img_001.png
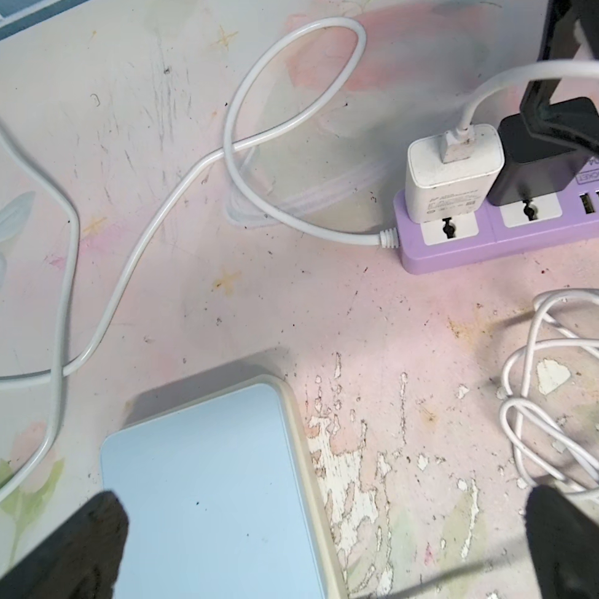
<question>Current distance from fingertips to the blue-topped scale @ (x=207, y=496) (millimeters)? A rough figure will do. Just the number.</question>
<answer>183</answer>
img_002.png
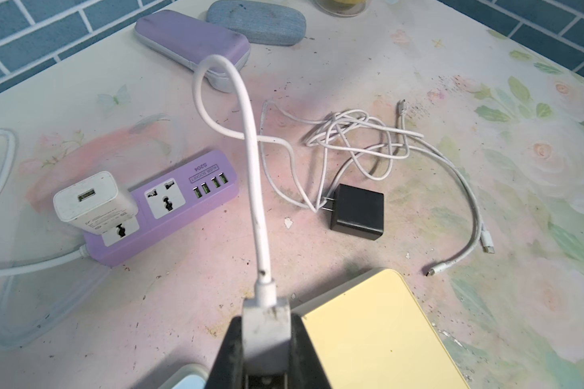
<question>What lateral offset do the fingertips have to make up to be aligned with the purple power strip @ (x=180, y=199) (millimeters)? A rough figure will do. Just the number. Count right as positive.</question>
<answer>-87</answer>
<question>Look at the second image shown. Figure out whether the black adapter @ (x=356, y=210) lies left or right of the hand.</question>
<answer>right</answer>
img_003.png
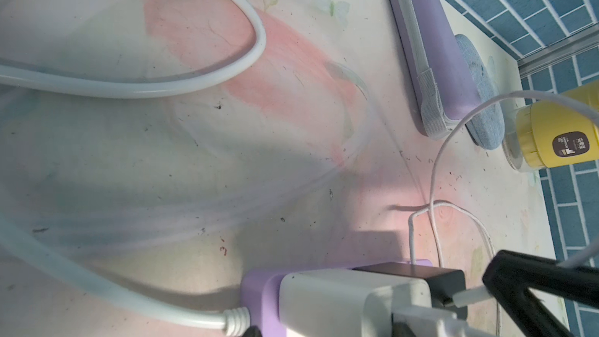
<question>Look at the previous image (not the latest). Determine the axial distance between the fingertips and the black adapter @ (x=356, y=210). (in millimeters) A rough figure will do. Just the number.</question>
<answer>175</answer>
